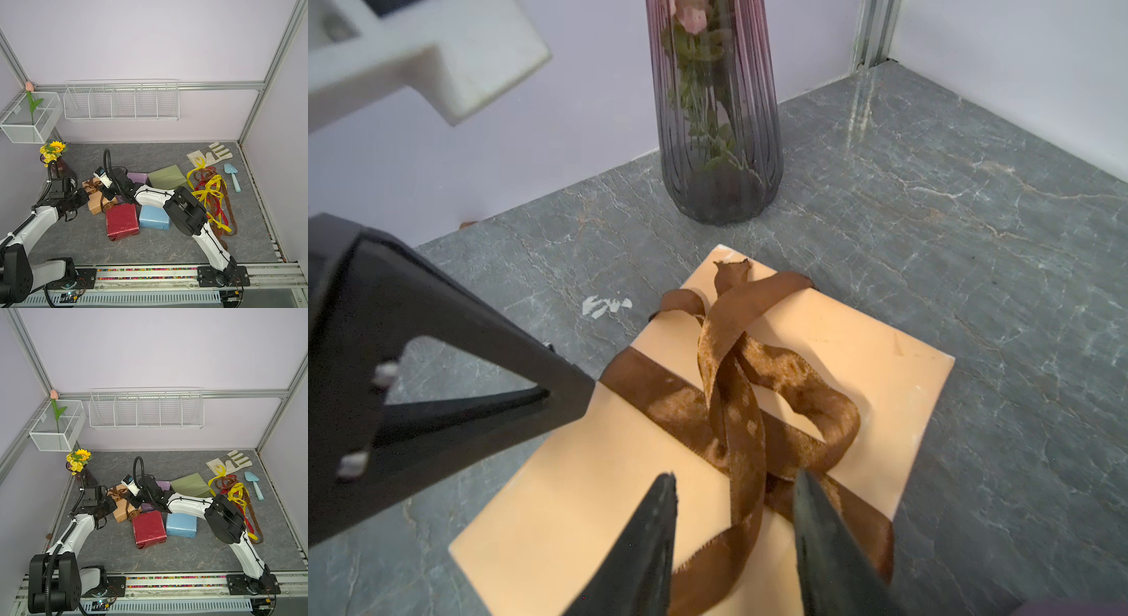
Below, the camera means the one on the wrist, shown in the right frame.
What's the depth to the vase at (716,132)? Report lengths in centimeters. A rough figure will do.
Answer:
23cm.
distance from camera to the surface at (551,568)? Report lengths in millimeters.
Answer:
122mm.
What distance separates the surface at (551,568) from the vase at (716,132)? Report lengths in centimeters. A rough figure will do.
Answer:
23cm.
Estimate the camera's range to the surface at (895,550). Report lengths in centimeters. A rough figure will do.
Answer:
16cm.
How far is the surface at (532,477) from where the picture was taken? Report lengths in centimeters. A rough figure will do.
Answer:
14cm.
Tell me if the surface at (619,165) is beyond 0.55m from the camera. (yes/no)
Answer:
No.
